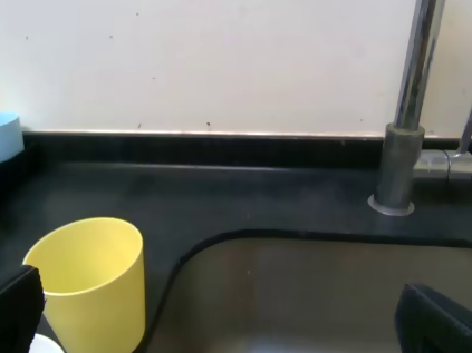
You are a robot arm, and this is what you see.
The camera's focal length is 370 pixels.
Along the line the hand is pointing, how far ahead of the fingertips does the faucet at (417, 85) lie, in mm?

That'd be 285 mm.

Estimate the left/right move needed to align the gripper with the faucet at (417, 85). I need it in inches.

Close to 7.4 in right.

